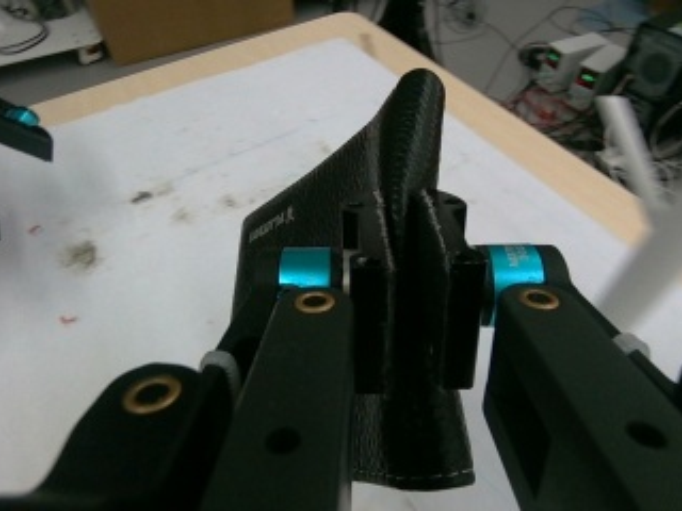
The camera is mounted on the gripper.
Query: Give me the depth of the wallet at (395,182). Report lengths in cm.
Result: 11.8
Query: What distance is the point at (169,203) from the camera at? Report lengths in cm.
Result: 37.2
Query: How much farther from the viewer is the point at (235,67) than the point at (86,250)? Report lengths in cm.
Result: 18.8
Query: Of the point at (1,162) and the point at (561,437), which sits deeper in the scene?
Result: point at (1,162)
